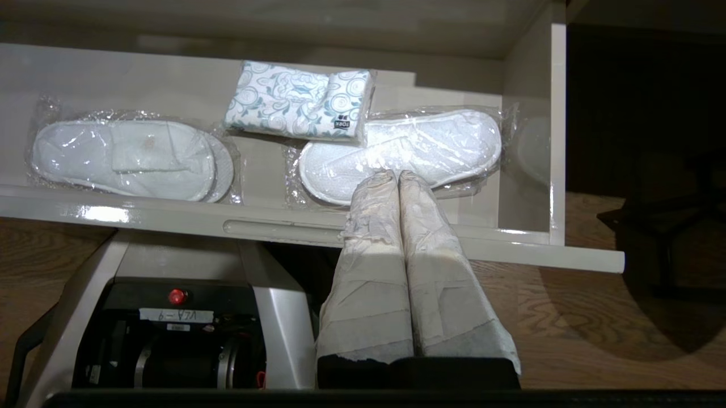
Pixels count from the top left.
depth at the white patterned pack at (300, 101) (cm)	49.5
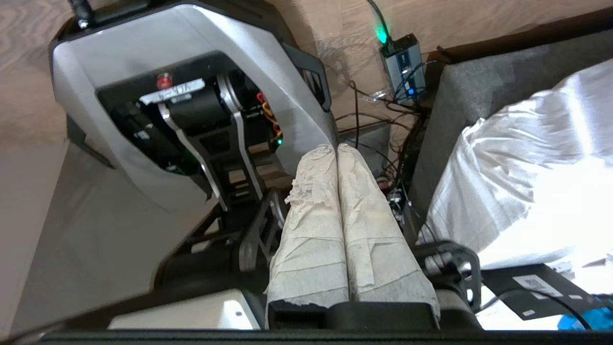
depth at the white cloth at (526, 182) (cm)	63.7
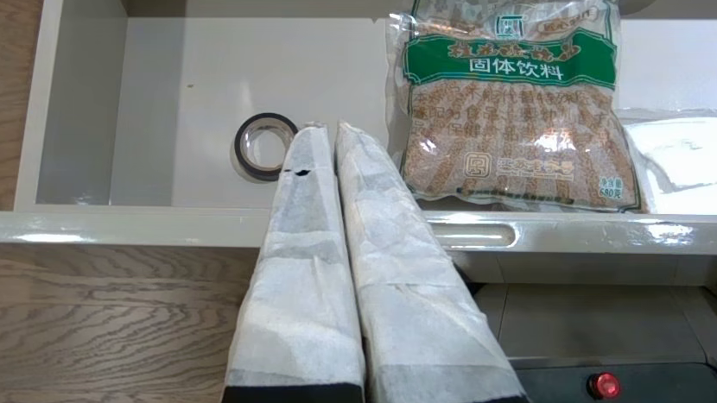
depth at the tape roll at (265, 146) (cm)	55.4
